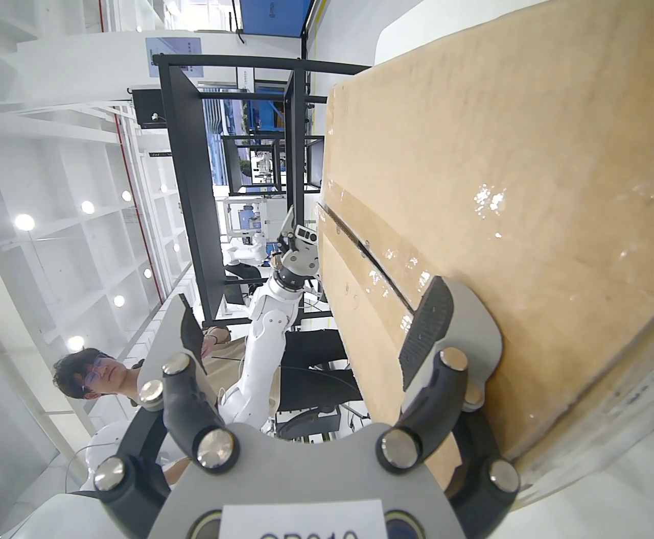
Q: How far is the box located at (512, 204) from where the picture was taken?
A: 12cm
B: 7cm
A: B
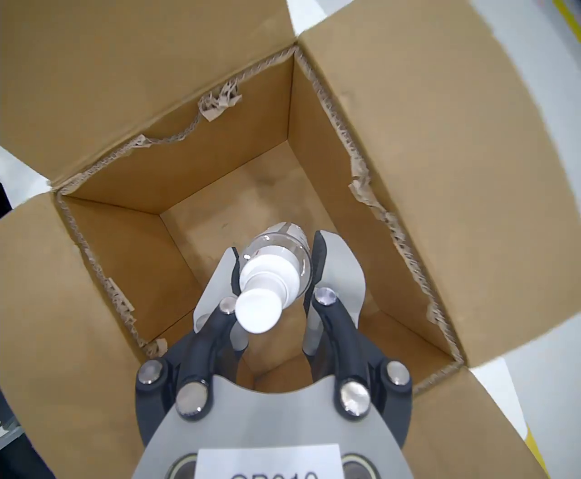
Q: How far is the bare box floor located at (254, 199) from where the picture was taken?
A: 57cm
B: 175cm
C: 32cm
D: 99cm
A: C
